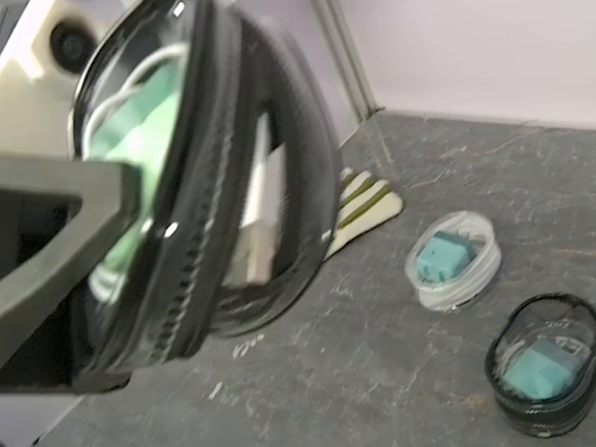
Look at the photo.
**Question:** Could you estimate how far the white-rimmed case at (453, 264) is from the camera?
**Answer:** Approximately 0.544 meters.

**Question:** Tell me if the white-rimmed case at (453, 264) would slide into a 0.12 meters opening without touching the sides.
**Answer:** Yes.

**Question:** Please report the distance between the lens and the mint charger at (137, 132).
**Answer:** Approximately 0.150 meters.

